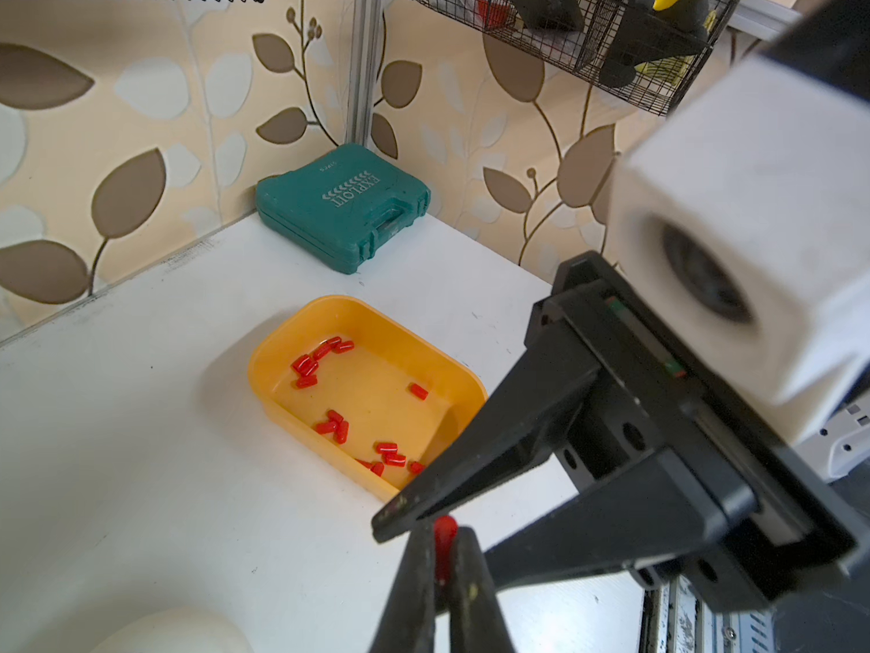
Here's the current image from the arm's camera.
L/R offset to the yellow tray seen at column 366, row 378 from the tips in cm? Count right as positive.
=> -9.6
How far does the camera sit from the yellow tray in cm?
=> 48.1
